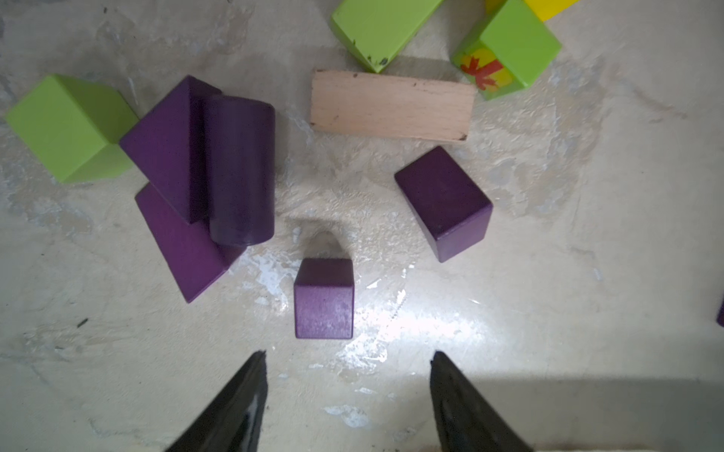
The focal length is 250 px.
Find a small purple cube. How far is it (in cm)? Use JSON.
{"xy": [324, 301], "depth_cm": 12.2}
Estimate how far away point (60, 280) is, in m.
0.149
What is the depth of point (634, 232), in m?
0.148
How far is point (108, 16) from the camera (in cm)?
11.9
